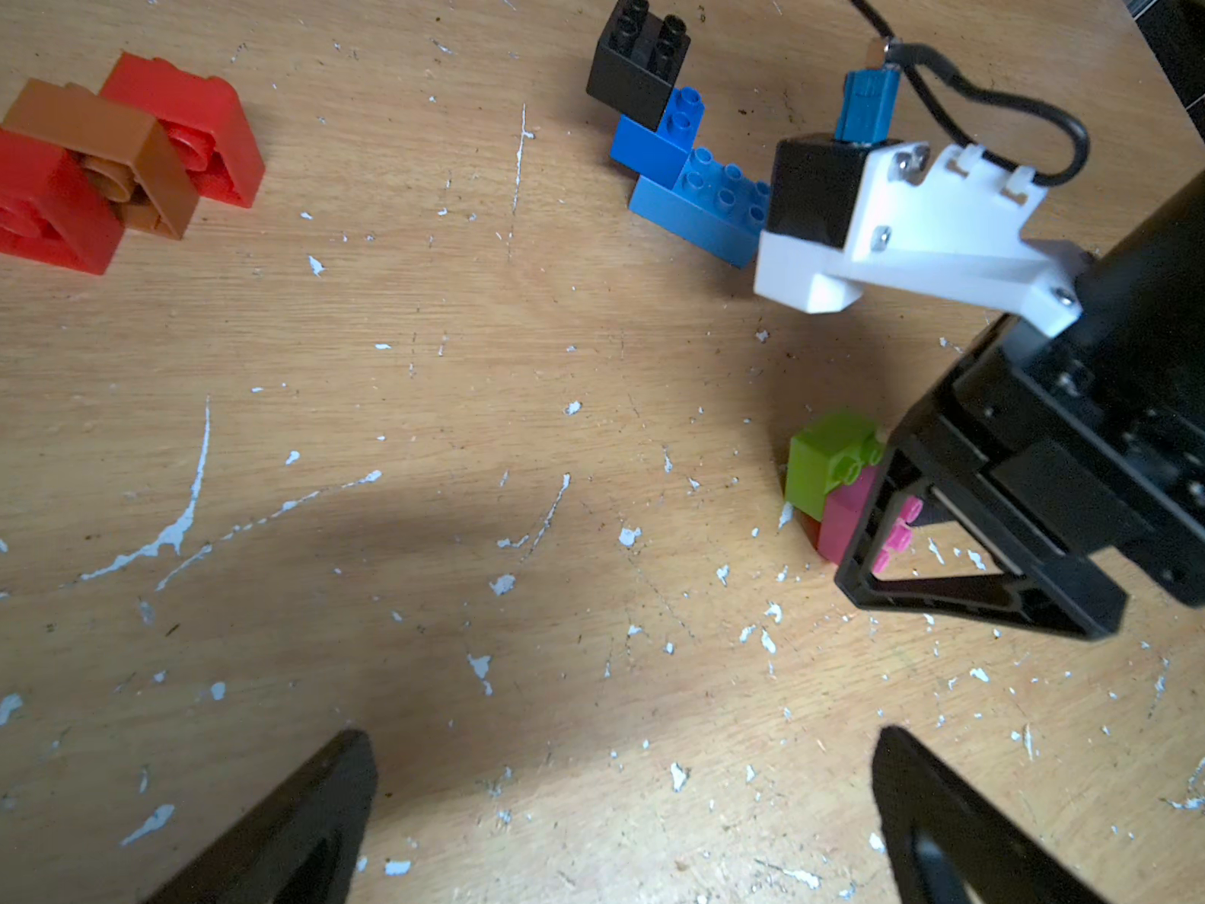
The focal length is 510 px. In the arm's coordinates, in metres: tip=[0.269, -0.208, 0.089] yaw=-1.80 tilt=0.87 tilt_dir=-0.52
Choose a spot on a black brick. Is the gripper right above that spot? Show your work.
Black brick: pixel (637, 59)
Going straight down, the gripper lands at: (530, 715)
Error right in the picture ~ 0.017 m
Error up in the picture ~ 0.213 m
Picture right, in the arm's axes = (cos(yaw), sin(yaw)) = (cos(-1.80), sin(-1.80)) = (-0.227, -0.974)
Picture up, in the arm's axes = (-sin(yaw), cos(yaw)) = (0.974, -0.227)
Move = error right * picture right + error up * picture up = 0.017 * (-0.227, -0.974) + 0.213 * (0.974, -0.227) = (0.204, -0.065) m
New position = tip + move = (0.269, -0.208) + (0.204, -0.065) = (0.473, -0.273) m
Length of the move = sqrt(0.204**2 + (-0.065)**2) = 0.214 m
Lined up (within 0.02 m)? 0.214 >= 0.02, so no
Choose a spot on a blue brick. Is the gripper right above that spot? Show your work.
Blue brick: pixel (658, 142)
Going straight down, the gripper lands at: (530, 715)
Error right in the picture ~ 0.035 m
Error up in the picture ~ 0.204 m
Picture right, in the arm's axes = (cos(yaw), sin(yaw)) = (cos(-1.80), sin(-1.80)) = (-0.227, -0.974)
Picture up, in the arm's axes = (-sin(yaw), cos(yaw)) = (0.974, -0.227)
Move = error right * picture right + error up * picture up = 0.035 * (-0.227, -0.974) + 0.204 * (0.974, -0.227) = (0.191, -0.080) m
New position = tip + move = (0.269, -0.208) + (0.191, -0.080) = (0.460, -0.288) m
Length of the move = sqrt(0.191**2 + (-0.080)**2) = 0.207 m
Lined up (within 0.02 m)? 0.207 >= 0.02, so no
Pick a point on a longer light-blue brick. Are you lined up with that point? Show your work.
Longer light-blue brick: pixel (702, 207)
Going straight down, the gripper lands at: (530, 715)
Error right in the picture ~ 0.063 m
Error up in the picture ~ 0.196 m
Picture right, in the arm's axes = (cos(yaw), sin(yaw)) = (cos(-1.80), sin(-1.80)) = (-0.227, -0.974)
Picture up, in the arm's axes = (-sin(yaw), cos(yaw)) = (0.974, -0.227)
Move = error right * picture right + error up * picture up = 0.063 * (-0.227, -0.974) + 0.196 * (0.974, -0.227) = (0.177, -0.106) m
New position = tip + move = (0.269, -0.208) + (0.177, -0.106) = (0.446, -0.314) m
Length of the move = sqrt(0.177**2 + (-0.106)**2) = 0.206 m
Lined up (within 0.02 m)? 0.206 >= 0.02, so no
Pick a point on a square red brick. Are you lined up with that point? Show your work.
Square red brick: pixel (196, 119)
Going straight down, the gripper lands at: (530, 715)
Error right in the picture ~ -0.122 m
Error up in the picture ~ 0.165 m
Picture right, in the arm's axes = (cos(yaw), sin(yaw)) = (cos(-1.80), sin(-1.80)) = (-0.227, -0.974)
Picture up, in the arm's axes = (-sin(yaw), cos(yaw)) = (0.974, -0.227)
Move = error right * picture right + error up * picture up = -0.122 * (-0.227, -0.974) + 0.165 * (0.974, -0.227) = (0.188, 0.081) m
New position = tip + move = (0.269, -0.208) + (0.188, 0.081) = (0.457, -0.127) m
Length of the move = sqrt(0.188**2 + 0.081**2) = 0.205 m
Lined up (within 0.02 m)? 0.205 >= 0.02, so no
